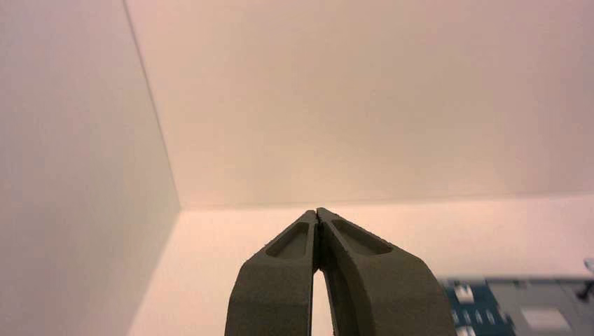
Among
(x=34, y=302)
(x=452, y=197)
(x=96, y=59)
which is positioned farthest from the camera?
(x=452, y=197)

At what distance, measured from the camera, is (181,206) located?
675mm

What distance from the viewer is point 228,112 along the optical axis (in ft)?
1.831

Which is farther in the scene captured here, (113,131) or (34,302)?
(113,131)

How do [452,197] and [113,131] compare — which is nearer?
[113,131]

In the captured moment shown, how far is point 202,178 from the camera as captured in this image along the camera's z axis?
63.5 cm

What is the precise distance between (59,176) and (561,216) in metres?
0.848

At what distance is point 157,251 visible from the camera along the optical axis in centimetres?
57.4

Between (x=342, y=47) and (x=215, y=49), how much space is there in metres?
0.208

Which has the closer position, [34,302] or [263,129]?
[34,302]

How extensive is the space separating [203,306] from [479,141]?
57.4 cm

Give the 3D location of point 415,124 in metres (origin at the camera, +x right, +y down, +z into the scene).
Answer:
(0.217, -0.080, 0.552)

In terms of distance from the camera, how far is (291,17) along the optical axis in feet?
1.511

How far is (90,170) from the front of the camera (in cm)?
41.5

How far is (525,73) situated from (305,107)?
0.370 metres

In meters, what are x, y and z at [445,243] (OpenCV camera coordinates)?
(0.275, 0.140, 0.556)

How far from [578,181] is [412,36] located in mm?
502

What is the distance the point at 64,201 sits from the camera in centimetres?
37.1

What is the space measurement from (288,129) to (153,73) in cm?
25.6

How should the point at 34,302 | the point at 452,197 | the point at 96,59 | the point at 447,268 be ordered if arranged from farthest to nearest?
the point at 452,197
the point at 447,268
the point at 96,59
the point at 34,302

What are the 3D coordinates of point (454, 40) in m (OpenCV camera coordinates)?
(0.248, -0.200, 0.469)

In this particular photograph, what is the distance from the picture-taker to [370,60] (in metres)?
0.488

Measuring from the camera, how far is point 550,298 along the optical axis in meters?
0.400
